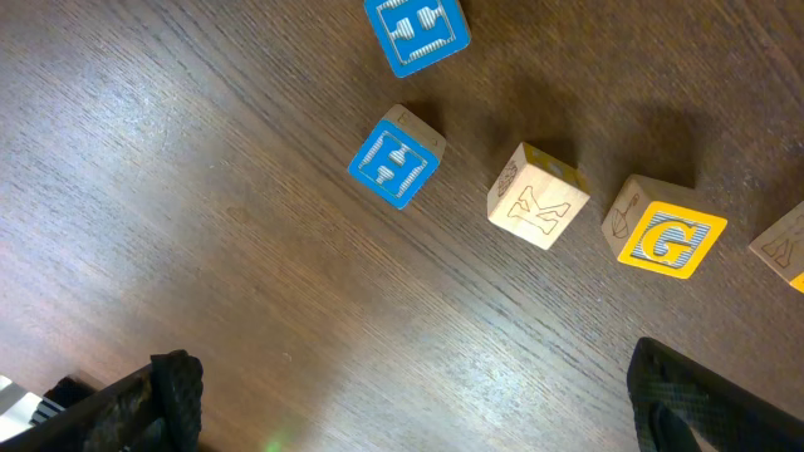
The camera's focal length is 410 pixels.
Operator: Looking at the wrist camera feed, what's the up/down separation between the blue-faced wooden block @ 397,158 and the gripper's pointing line? Measure in m. Answer in JSON. Positive means down.
Robot: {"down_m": -0.023}
Operator: How far should I advance the hand so its fingertips are level with the blue-faced wooden block @ 397,158? Measure in m. Answer in JSON.
Robot: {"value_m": 0.092}
